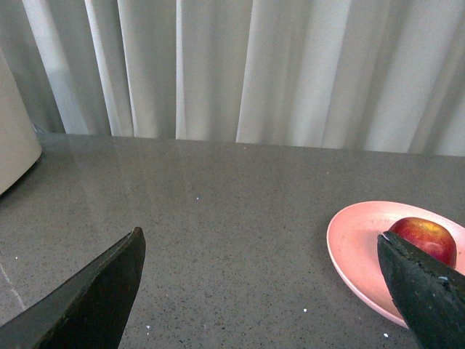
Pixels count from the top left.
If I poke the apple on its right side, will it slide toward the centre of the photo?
yes

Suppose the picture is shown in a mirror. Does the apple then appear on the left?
yes

